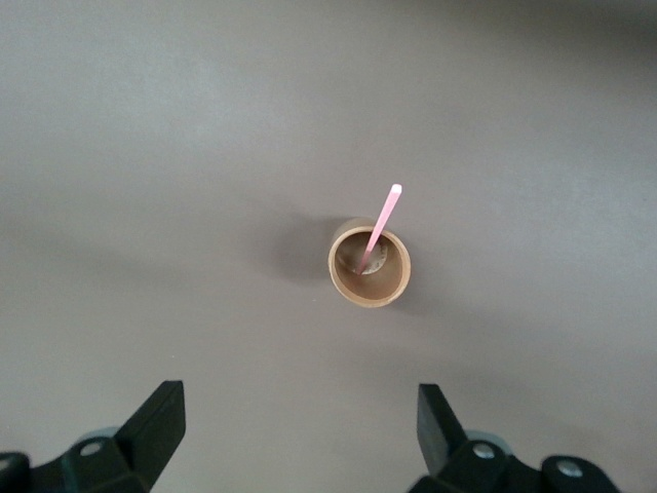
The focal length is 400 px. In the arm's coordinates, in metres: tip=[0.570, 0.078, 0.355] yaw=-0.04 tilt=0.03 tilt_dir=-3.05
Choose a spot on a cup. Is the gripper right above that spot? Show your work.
Cup: pixel (382, 282)
Spot straight below the gripper: (327, 260)
Offset right in the image ~ 0.065 m
Offset up in the image ~ -0.014 m
Image right, in the arm's axes = (cos(yaw), sin(yaw)) = (cos(-0.04), sin(-0.04)) = (0.999, -0.040)
Image up, in the arm's axes = (-sin(yaw), cos(yaw)) = (0.040, 0.999)
Move = offset right * image right + offset up * image up = 0.065 * (0.999, -0.040) + (-0.014) * (0.040, 0.999) = (0.064, -0.017) m
Target = tip + move = (0.570, 0.078) + (0.064, -0.017) = (0.634, 0.061) m
Distance to move = sqrt(0.064**2 + (-0.017)**2) = 0.066 m
Lined up (within 0.02 m)? 0.066 >= 0.02, so no
